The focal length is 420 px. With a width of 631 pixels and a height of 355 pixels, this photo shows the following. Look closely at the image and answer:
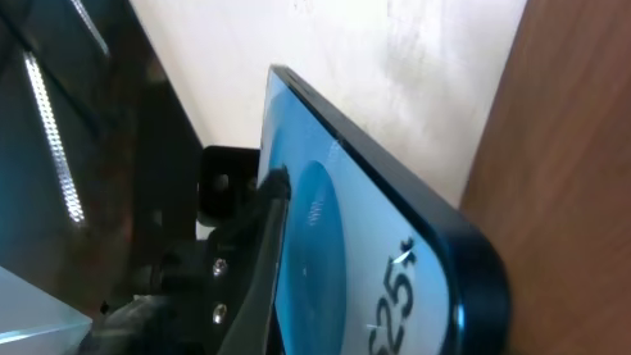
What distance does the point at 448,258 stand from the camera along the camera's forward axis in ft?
0.203

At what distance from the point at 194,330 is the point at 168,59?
32.9 centimetres

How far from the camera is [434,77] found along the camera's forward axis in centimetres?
49.8

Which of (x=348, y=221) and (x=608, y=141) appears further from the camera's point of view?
(x=608, y=141)

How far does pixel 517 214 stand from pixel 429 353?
542mm

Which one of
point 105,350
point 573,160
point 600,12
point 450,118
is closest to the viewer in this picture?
point 105,350

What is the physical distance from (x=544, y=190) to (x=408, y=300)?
1.536 ft

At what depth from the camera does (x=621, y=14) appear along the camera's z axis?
320mm

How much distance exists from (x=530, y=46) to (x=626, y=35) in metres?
0.124

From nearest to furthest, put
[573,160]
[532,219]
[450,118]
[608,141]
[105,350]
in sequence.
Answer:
[105,350] → [608,141] → [573,160] → [532,219] → [450,118]

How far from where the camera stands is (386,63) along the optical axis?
0.468 metres

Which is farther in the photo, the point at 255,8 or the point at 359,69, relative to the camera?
the point at 359,69

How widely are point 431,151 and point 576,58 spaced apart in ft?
0.859

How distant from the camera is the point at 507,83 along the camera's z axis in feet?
1.648

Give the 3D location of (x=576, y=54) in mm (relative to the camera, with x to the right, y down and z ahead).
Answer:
(235, -111, 376)

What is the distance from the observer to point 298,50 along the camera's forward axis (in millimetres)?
429

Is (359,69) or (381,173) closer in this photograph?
(381,173)

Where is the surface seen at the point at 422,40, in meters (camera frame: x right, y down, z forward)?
(0.116, -0.149, 0.450)

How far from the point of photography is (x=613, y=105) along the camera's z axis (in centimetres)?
34.9

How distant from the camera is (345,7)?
399mm

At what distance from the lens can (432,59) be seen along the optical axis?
475mm

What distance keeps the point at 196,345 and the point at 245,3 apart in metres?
0.317

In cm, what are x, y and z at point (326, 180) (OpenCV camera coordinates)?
(0.3, 0.1, 11.9)
